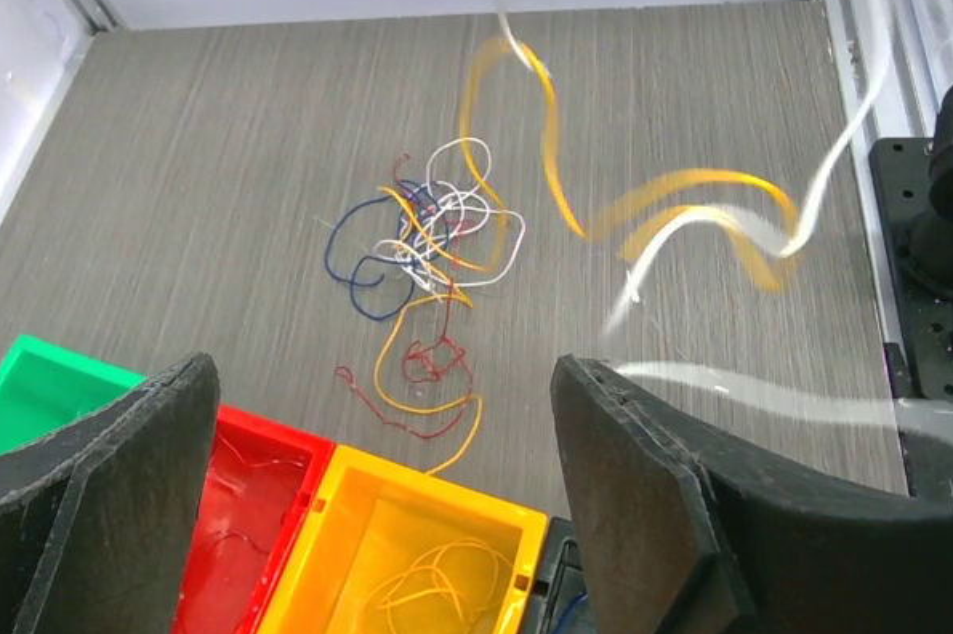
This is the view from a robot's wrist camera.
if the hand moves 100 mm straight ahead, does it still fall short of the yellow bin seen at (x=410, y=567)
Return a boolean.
False
